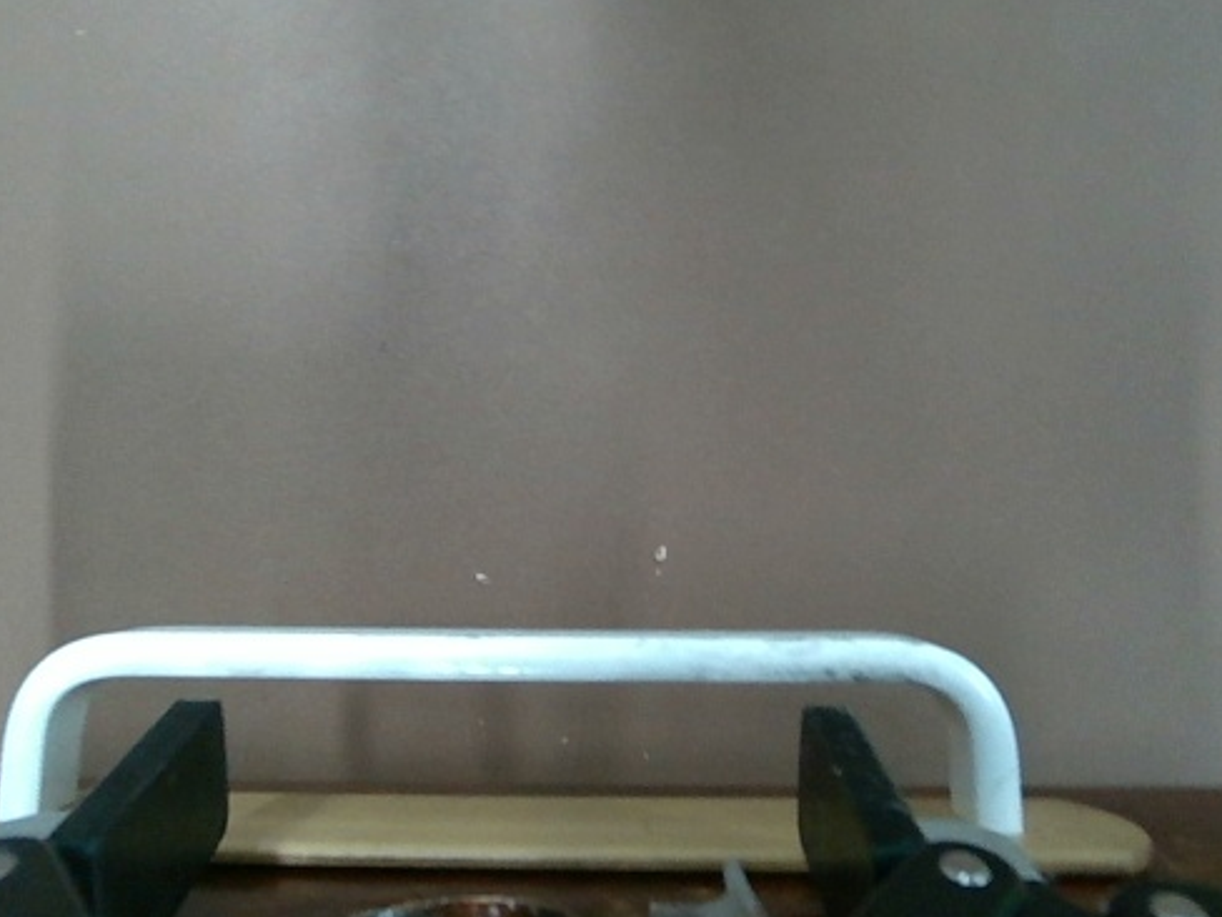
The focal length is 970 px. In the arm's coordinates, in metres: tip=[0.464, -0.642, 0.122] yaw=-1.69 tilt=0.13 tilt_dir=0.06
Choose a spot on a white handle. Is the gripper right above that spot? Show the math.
White handle: at (43, 737)
Going straight down, the gripper lands at: (555, 613)
Gap right in the picture ~ -0.078 m
Gap up in the picture ~ 0.007 m, after correcting for the viewing angle (in raw pixels, the point is below the landing spot)
Picture right, in the arm's axes = (cos(yaw), sin(yaw)) = (cos(-1.69), sin(-1.69)) = (-0.119, -0.993)
Picture up, in the arm's axes = (-sin(yaw), cos(yaw)) = (0.993, -0.119)
Move = gap right * picture right + gap up * picture up = -0.078 * (-0.119, -0.993) + 0.007 * (0.993, -0.119) = (0.016, 0.077) m
New position = tip + move = (0.464, -0.642) + (0.016, 0.077) = (0.480, -0.565) m
Length of the move = sqrt(0.016**2 + 0.077**2) = 0.079 m
Lined up (within 0.02 m)? 0.079 >= 0.02, so no
